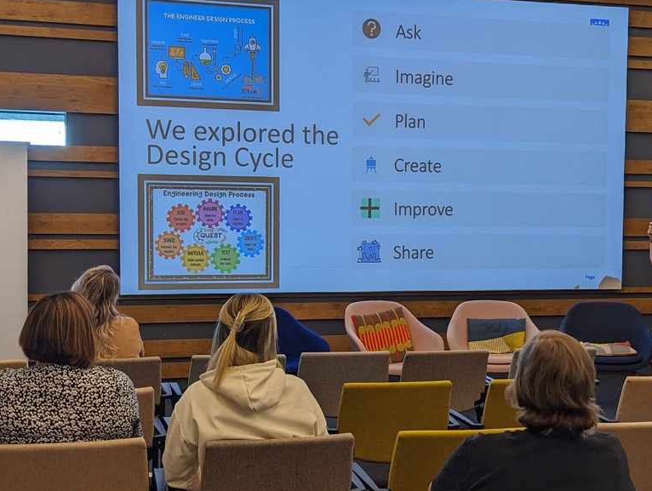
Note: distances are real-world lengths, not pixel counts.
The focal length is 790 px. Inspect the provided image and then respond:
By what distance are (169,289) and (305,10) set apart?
2331 mm

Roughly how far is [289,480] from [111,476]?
0.49 m

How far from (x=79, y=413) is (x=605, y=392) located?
4903 millimetres

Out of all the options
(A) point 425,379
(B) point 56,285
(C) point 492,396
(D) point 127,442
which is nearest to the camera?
(D) point 127,442

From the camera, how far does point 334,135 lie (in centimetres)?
613

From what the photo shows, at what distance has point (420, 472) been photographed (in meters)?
2.40

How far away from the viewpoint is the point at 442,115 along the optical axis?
632 centimetres

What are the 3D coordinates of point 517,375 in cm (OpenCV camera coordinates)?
(49, 33, 199)

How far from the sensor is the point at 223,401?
2.37 m

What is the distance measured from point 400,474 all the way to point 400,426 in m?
0.80

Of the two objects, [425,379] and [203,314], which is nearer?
[425,379]

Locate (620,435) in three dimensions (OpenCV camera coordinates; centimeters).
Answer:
(89, 57, 235)

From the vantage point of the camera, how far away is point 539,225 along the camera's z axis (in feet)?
21.4

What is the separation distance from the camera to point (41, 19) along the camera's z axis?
18.5ft

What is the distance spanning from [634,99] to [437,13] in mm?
1905

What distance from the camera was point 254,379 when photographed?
238 cm

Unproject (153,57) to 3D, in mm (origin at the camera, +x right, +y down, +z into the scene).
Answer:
(-1240, -1352, 5777)

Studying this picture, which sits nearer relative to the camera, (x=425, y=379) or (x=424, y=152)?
(x=425, y=379)

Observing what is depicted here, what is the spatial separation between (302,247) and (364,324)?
82 cm

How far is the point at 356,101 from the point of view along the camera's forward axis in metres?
6.16

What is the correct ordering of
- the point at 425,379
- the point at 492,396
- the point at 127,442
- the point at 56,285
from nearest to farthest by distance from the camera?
the point at 127,442, the point at 492,396, the point at 425,379, the point at 56,285

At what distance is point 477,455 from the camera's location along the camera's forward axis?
1.87 meters

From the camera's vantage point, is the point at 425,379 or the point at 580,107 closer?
the point at 425,379
